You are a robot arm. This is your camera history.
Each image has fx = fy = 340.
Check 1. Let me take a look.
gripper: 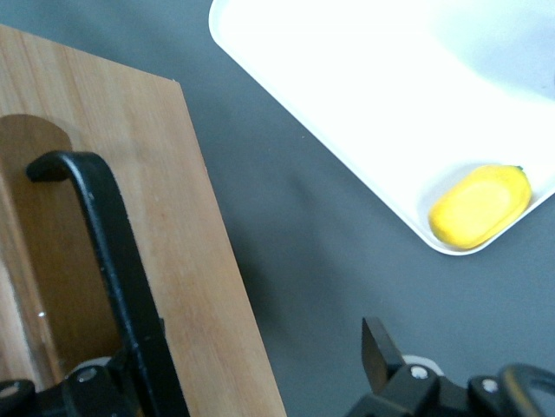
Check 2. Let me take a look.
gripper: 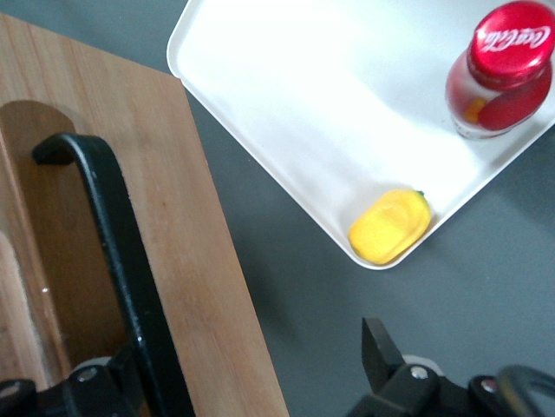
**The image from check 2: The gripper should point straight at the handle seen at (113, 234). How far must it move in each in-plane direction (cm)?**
left: 4.7 centimeters, up: 5.0 centimeters

